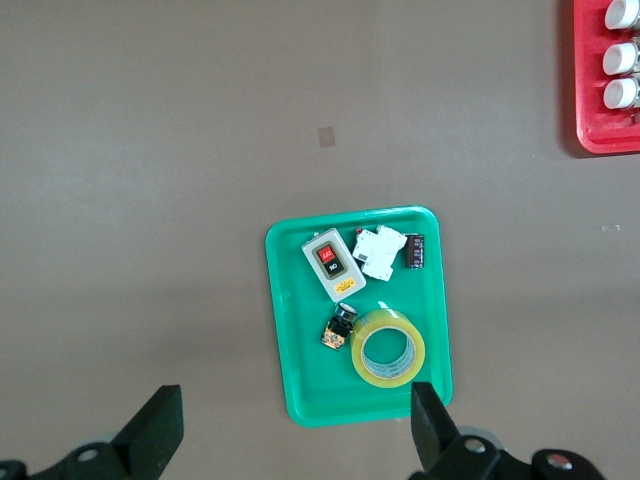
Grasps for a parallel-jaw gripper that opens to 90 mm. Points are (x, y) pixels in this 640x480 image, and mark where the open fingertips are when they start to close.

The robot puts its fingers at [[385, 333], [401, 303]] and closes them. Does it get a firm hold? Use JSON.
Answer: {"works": true}

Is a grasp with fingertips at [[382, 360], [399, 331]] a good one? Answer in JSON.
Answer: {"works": false, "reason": "too_narrow"}

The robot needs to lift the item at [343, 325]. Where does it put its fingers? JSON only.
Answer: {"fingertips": [[358, 380], [377, 355]]}

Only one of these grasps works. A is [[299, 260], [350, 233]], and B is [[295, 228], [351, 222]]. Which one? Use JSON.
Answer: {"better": "A", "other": "slips"}

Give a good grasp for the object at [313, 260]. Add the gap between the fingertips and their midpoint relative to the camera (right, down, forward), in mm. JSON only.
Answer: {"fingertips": [[311, 275], [356, 249]], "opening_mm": 79, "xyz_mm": [16, 28, 595]}

